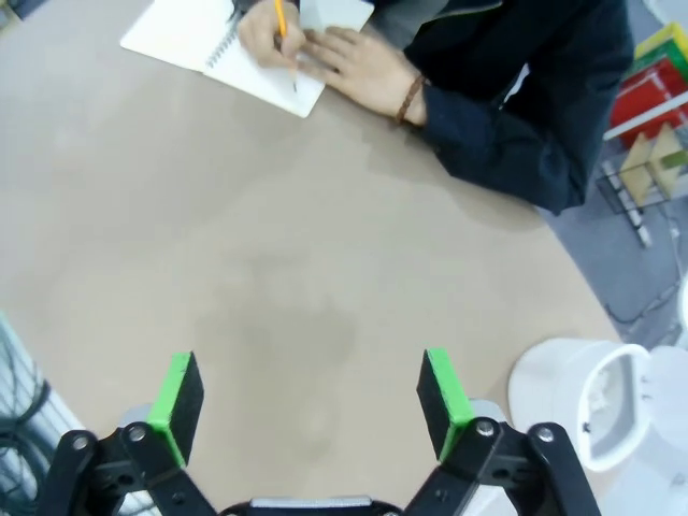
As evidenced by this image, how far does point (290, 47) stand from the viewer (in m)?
0.369

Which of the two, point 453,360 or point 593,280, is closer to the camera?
point 453,360

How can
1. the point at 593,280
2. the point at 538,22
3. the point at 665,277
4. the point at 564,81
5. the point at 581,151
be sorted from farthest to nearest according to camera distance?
1. the point at 665,277
2. the point at 593,280
3. the point at 581,151
4. the point at 564,81
5. the point at 538,22

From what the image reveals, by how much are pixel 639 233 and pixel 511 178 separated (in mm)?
1727

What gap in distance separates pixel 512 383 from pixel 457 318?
0.111 meters

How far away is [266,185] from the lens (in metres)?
0.408

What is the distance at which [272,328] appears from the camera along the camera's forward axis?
39.9 cm

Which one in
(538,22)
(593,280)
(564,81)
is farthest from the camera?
(593,280)

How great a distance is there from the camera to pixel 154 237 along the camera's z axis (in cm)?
38.4

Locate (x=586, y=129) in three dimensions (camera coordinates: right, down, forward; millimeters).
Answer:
(282, -162, 374)

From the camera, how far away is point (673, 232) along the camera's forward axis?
1656mm

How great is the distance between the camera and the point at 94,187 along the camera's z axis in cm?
37.4

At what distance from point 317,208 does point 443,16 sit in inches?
11.38

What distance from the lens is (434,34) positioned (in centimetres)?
42.9

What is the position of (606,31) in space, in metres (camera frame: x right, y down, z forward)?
(0.279, -0.251, 0.291)

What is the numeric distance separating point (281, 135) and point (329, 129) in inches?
2.18

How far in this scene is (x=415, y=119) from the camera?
405mm

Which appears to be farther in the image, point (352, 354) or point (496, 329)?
point (496, 329)

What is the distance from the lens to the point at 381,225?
0.427 m

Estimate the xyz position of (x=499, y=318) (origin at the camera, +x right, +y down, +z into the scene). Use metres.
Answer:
(0.187, 0.061, 0.444)

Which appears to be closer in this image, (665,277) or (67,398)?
(67,398)

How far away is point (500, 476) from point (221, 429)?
0.356 meters

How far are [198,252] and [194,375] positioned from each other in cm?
28.8
